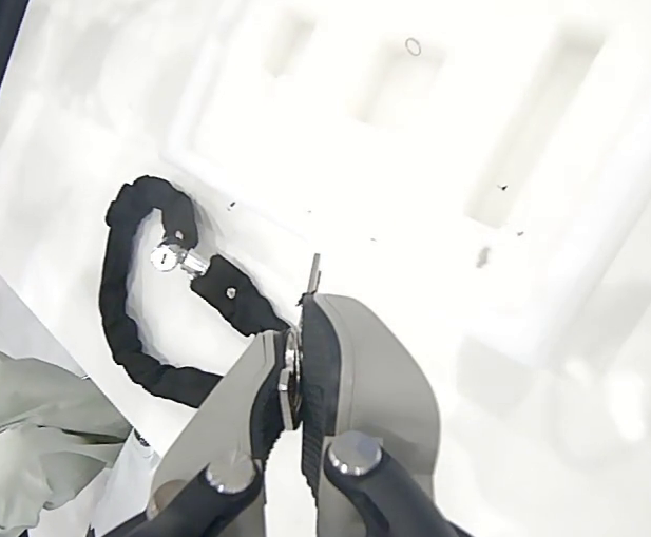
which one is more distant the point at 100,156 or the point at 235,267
The point at 100,156.
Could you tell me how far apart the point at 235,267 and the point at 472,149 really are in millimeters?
183 millimetres.
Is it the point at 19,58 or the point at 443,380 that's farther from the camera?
The point at 19,58.
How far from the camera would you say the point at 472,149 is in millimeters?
270 millimetres.
